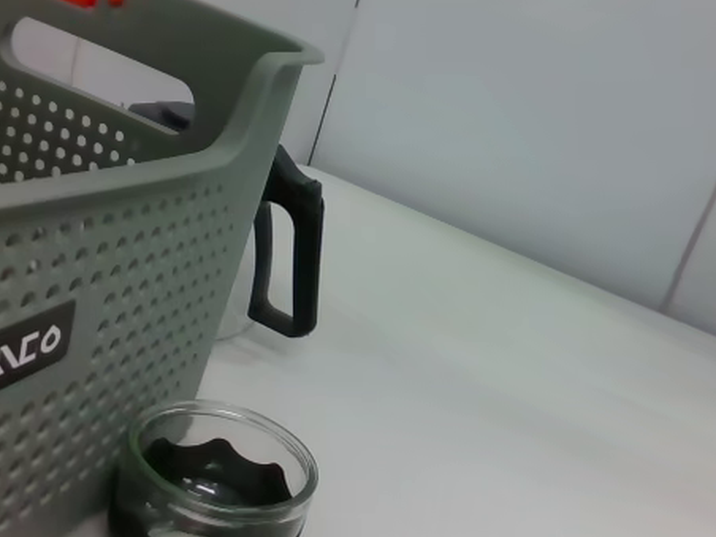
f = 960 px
From this vantage point, how far off is the spot at pixel <490, 487>? In inches, please. 20.1
The spot at pixel <346, 132> and the spot at pixel <170, 529>: which of them is farther from the lens? spot at pixel <346, 132>
What distance separates the spot at pixel <195, 352> from the camera? In inches, please. 16.2
how far away is the spot at pixel <197, 512> from the camera in this shot
In inches, please. 13.9
